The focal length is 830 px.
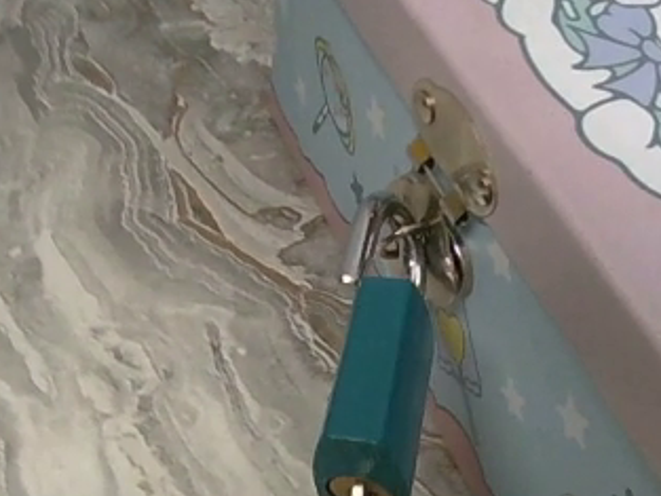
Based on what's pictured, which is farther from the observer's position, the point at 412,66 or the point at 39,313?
the point at 39,313

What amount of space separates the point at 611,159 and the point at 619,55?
0.72 inches

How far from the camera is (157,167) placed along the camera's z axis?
0.191 meters

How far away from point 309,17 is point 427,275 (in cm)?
5.6

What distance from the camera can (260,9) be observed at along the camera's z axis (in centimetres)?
22.9

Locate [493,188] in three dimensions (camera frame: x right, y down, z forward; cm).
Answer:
(2.0, -0.7, 10.1)

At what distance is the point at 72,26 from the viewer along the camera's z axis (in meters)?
0.218

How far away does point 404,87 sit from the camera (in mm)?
116

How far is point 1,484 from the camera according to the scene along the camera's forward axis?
0.471ft

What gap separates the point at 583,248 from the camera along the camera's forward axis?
8.9cm

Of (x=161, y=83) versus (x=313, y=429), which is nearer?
(x=313, y=429)

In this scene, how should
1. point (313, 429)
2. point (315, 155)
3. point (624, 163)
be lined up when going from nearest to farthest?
point (624, 163) < point (313, 429) < point (315, 155)

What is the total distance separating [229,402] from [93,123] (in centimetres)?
8.1

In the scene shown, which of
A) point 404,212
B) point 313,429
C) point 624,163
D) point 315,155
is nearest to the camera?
point 624,163

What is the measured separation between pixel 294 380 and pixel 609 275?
8.6 centimetres

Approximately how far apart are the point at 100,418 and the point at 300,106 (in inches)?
2.96

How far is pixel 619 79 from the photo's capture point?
102 millimetres

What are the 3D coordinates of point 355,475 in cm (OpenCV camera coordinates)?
(0.3, 2.6, 9.3)

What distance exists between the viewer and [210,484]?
147 millimetres

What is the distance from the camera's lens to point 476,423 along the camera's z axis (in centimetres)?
13.5

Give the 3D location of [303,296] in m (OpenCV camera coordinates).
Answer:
(-0.006, 0.010, 0.173)

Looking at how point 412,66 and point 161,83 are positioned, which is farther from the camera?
point 161,83

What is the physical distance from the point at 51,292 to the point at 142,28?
85 mm
